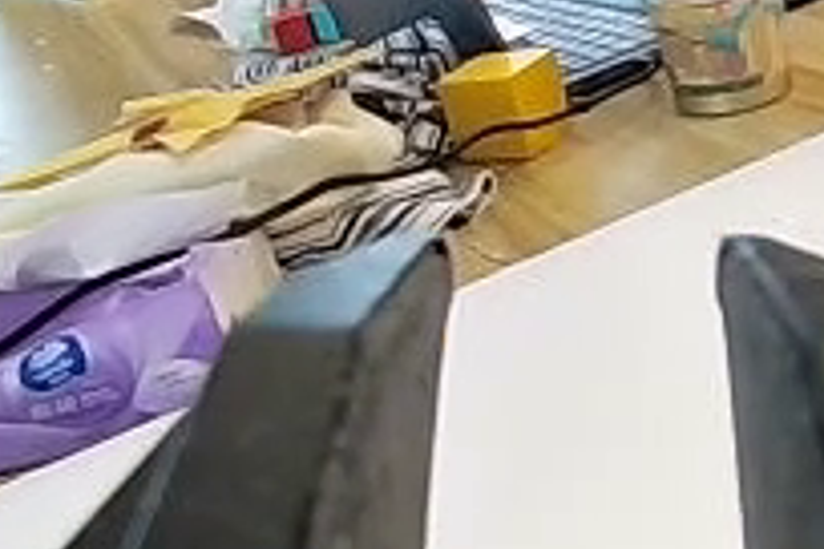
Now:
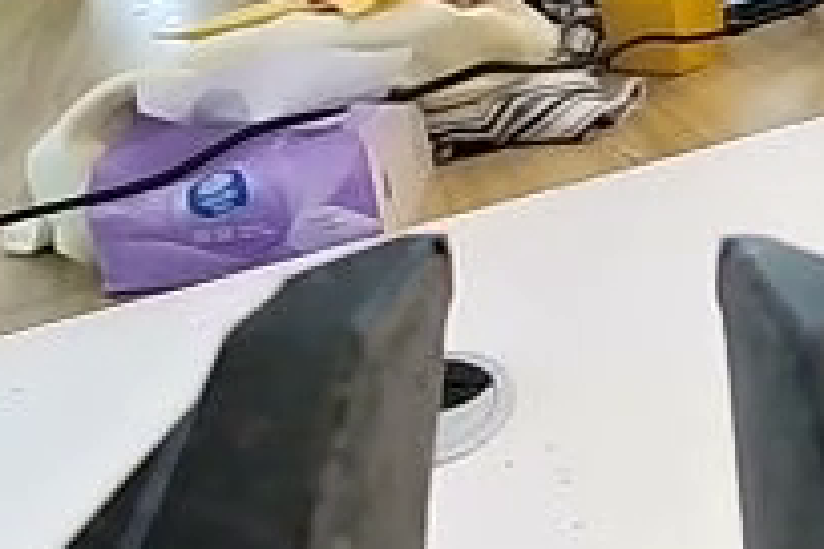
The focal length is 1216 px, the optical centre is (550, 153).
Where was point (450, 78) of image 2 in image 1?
[293, 201]
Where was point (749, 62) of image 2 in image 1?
[597, 138]
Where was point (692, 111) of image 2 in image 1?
[548, 199]
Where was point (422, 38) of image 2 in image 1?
[256, 167]
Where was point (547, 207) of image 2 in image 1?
hidden
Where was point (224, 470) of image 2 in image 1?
on the gripper
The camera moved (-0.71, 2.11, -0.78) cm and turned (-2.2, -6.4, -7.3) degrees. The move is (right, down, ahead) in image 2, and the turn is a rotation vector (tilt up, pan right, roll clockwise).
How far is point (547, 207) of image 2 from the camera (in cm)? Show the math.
Same point in image 1: hidden, so can't triangulate
Depth ≈ 44.3 cm
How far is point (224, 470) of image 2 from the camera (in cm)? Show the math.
Same point in image 1: it moves with the camera, so can't triangulate
Depth ≈ 6.5 cm
